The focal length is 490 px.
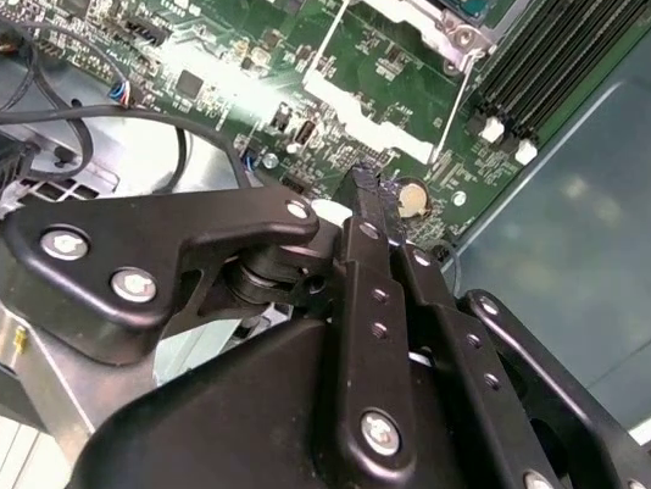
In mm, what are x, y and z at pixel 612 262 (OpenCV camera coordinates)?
(102, 6, 170)

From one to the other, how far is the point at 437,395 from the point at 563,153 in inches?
7.14

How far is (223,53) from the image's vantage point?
221mm

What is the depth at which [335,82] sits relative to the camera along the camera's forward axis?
8.90 inches

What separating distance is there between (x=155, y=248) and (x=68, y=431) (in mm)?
30

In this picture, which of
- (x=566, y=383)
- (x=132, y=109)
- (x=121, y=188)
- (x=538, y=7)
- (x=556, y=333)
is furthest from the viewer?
(x=121, y=188)

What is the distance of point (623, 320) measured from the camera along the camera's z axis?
154 millimetres

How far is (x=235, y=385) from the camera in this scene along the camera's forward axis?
0.068 meters

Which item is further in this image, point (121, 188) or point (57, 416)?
point (121, 188)

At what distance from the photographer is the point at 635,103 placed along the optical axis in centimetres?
19.8

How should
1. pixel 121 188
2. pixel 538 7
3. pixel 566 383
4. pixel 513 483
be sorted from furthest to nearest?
pixel 121 188
pixel 538 7
pixel 566 383
pixel 513 483

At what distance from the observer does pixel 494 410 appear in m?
0.077

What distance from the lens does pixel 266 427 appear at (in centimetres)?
6.4

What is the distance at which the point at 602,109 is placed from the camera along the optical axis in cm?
21.5

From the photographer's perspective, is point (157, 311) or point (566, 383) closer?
point (157, 311)

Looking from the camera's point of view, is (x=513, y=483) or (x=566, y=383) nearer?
(x=513, y=483)

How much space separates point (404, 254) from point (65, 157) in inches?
8.83

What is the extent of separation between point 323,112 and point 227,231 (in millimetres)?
153

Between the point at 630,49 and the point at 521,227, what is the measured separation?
0.093 metres

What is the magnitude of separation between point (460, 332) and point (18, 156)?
0.190 meters

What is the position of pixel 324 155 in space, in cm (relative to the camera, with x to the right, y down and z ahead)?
(0.0, -4.5, 24.6)

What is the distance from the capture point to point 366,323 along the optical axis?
83 millimetres

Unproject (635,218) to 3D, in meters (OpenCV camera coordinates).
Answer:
(0.111, -0.009, 0.171)
